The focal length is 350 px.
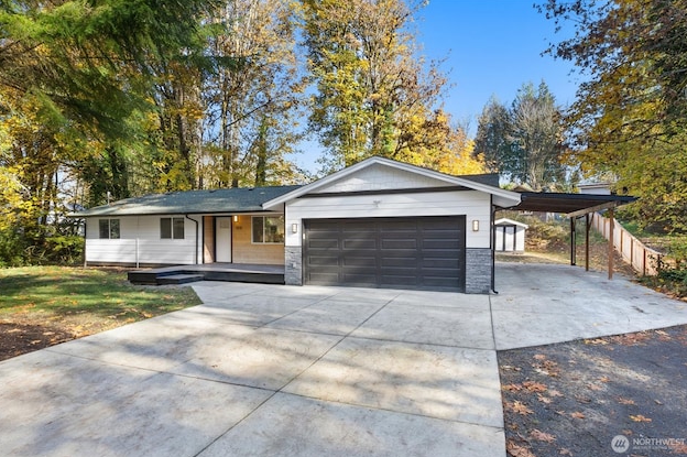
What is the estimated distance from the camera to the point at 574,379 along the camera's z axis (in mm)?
3718

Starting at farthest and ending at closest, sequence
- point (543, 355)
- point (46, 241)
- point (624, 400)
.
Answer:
point (46, 241) → point (543, 355) → point (624, 400)

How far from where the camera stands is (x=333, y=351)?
4568mm

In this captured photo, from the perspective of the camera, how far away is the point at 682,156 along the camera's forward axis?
9471 mm

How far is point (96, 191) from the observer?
19.2m

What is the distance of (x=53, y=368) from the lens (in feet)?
13.3

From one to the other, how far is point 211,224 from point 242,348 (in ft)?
33.1

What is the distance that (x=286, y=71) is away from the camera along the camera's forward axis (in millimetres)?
19046

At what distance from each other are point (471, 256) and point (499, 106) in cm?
3492

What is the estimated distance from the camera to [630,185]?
38.5 feet

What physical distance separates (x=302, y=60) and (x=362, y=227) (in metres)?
13.2

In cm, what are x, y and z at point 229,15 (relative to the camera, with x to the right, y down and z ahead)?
(-584, -1090, 1803)

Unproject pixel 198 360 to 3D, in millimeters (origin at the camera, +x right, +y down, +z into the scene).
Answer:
(-1777, 1623, 4301)

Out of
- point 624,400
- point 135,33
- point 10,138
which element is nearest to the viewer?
point 624,400

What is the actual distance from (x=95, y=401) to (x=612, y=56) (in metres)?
13.8

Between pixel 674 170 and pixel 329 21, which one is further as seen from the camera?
pixel 329 21

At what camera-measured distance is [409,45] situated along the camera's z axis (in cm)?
1772

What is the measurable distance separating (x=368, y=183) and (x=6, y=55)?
7.46m

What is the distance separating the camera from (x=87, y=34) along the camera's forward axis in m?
4.99

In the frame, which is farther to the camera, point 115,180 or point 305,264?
point 115,180

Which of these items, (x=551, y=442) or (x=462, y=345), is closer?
(x=551, y=442)

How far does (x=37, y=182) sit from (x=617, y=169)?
23827 mm

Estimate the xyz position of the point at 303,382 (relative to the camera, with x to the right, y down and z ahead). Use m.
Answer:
(-0.42, 1.61, 3.66)
